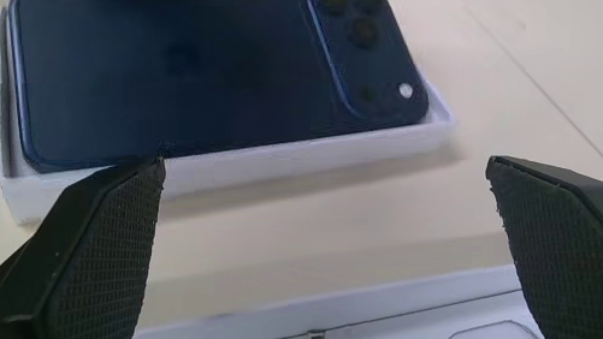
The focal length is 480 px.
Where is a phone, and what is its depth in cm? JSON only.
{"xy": [148, 69], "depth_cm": 17.2}
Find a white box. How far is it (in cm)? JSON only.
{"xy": [30, 191], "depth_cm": 14.3}
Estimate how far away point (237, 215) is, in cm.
16.7
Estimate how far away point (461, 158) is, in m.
0.21
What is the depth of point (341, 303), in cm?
15.3
